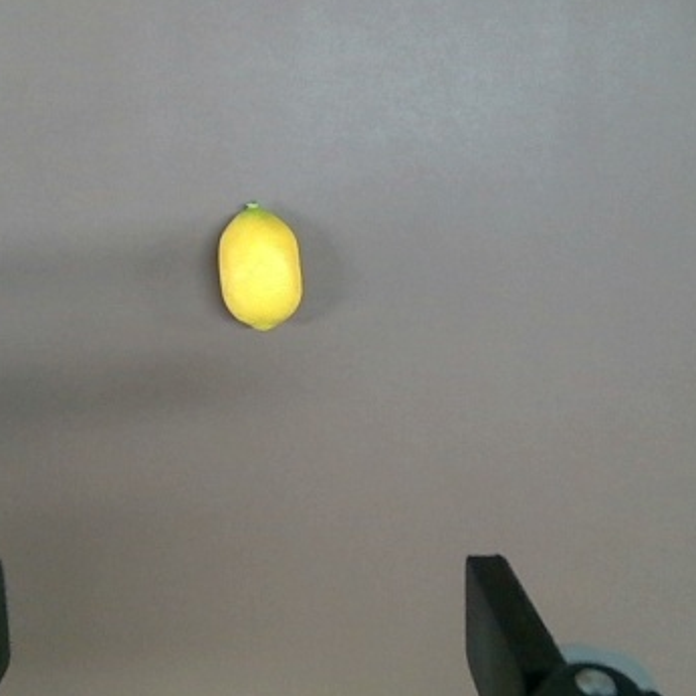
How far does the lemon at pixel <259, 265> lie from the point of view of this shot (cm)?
The camera is 54.4 cm from the lemon at pixel <259, 265>.
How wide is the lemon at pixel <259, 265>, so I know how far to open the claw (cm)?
5.6 cm, roughly.
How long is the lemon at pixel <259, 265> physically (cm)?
Around 9.2 cm, longest side.
